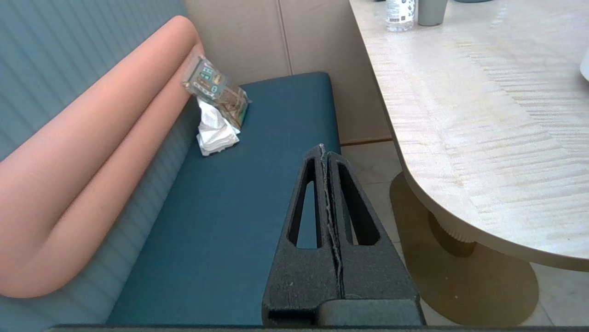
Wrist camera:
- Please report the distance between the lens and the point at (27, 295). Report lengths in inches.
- 18.2 inches
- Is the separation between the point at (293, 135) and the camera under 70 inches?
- Yes
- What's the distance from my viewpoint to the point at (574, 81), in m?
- 0.464 meters
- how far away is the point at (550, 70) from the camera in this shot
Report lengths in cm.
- 49.8 centimeters
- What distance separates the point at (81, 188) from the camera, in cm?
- 55.5 centimeters
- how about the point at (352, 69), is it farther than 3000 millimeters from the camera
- No
